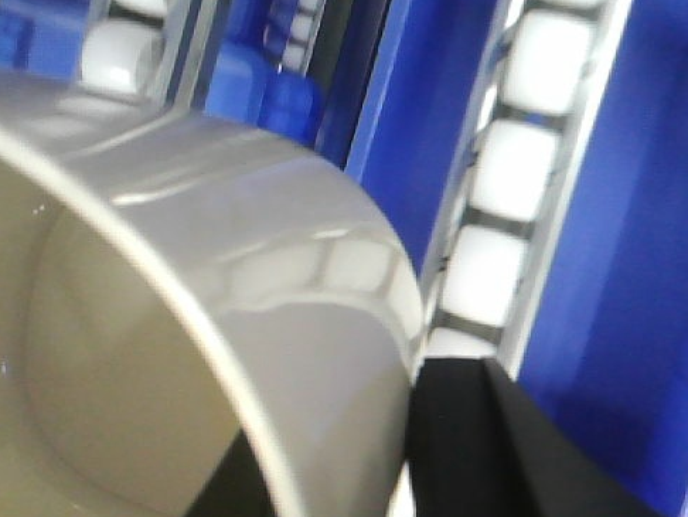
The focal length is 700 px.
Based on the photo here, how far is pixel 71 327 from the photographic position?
17.3 cm

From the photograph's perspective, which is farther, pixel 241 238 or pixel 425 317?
pixel 425 317

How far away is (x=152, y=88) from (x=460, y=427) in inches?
8.13

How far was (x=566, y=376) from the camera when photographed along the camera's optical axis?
71.7 centimetres

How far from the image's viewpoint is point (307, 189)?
0.106 metres

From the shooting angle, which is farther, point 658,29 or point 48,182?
point 658,29

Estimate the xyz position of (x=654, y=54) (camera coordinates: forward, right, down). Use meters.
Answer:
(0.670, 0.305, -0.201)

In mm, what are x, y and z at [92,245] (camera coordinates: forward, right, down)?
(166, -58, -3)

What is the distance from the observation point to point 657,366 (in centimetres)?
68.0

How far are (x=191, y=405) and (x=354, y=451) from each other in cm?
9.0

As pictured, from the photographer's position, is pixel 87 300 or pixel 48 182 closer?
pixel 48 182

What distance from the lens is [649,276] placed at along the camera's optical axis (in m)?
0.685

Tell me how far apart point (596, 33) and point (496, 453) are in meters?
0.189

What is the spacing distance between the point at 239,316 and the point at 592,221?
68.0 centimetres

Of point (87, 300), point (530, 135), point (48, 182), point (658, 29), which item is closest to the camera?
point (48, 182)

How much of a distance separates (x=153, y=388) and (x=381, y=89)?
42.6cm

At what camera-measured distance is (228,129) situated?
114mm

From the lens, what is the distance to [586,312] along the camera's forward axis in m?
0.709

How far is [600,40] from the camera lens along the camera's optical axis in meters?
0.237

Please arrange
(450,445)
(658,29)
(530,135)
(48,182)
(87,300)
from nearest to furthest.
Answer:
1. (48,182)
2. (450,445)
3. (87,300)
4. (530,135)
5. (658,29)

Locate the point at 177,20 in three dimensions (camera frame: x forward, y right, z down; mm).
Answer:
(268, -63, -91)

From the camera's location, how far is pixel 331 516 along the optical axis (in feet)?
0.265
